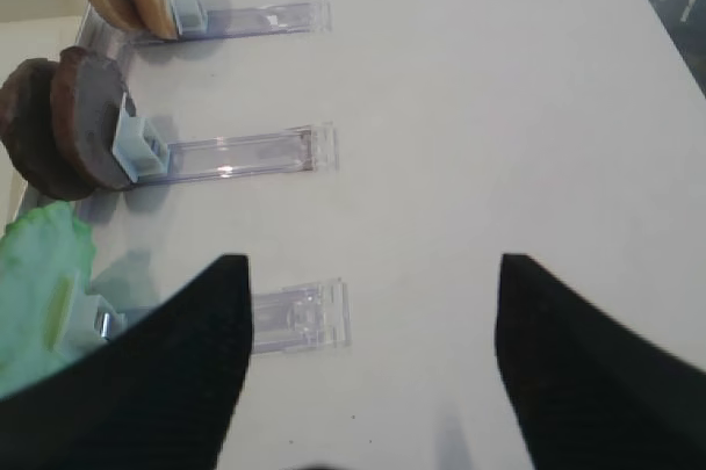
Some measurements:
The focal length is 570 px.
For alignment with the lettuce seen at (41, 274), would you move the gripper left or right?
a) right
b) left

b)

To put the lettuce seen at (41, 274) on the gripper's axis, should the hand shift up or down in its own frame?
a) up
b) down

b)

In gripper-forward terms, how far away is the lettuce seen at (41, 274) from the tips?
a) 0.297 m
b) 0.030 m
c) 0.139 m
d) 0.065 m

c)

